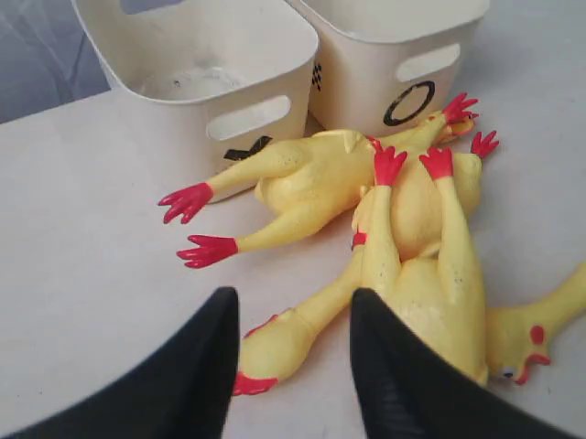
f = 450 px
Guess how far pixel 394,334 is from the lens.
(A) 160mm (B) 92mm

(B) 92mm

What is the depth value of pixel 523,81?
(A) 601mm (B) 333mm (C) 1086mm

(A) 601mm

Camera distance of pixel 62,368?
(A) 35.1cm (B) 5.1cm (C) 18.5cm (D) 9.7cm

(A) 35.1cm

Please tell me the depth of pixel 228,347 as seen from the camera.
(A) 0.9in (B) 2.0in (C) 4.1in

(C) 4.1in

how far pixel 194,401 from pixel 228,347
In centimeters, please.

3.0cm

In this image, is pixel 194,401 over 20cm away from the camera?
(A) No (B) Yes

(A) No

